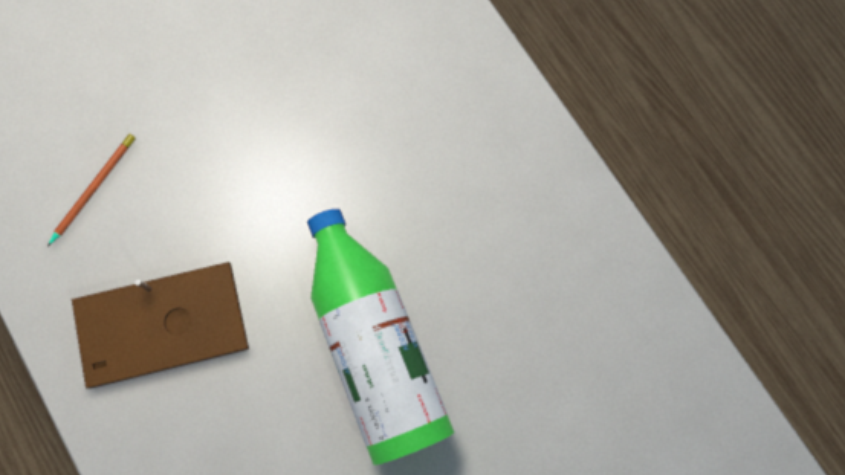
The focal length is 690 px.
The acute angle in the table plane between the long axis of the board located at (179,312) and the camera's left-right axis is 15°.
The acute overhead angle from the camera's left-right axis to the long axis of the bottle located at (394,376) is 68°.
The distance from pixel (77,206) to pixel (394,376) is 12.3 in.
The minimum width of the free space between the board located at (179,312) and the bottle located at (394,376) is 2.5 in.
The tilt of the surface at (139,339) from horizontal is 0°.
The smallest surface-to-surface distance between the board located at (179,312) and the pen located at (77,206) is 2.1 in.
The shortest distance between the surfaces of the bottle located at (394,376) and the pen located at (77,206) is 7.0 in.
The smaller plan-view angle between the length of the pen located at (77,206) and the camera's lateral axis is 58°.
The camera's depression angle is 74°.
